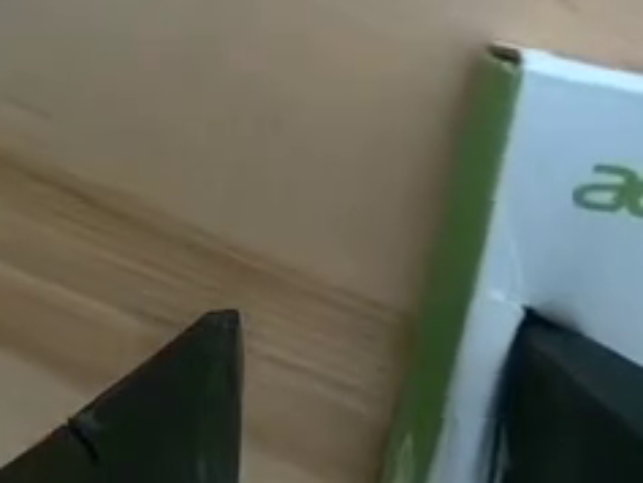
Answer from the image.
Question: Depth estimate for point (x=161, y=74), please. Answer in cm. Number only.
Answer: 9.6

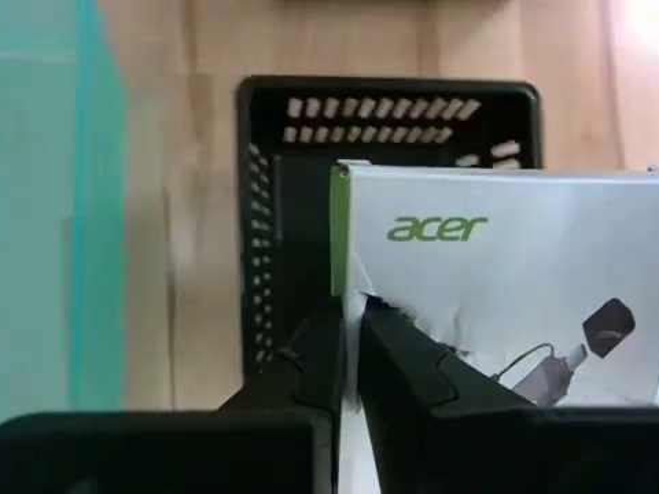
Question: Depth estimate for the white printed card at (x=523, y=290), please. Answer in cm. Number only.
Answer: 10.6

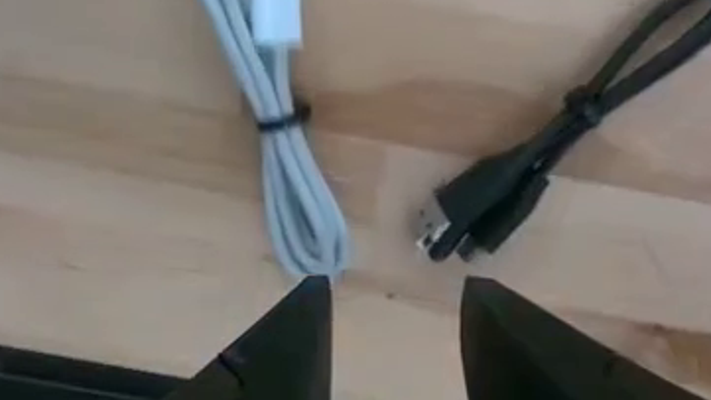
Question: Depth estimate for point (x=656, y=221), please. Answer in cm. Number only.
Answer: 21.1

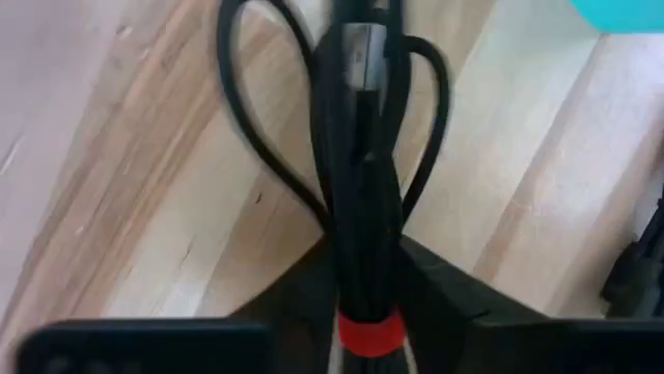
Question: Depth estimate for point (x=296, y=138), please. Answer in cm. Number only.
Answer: 10.8

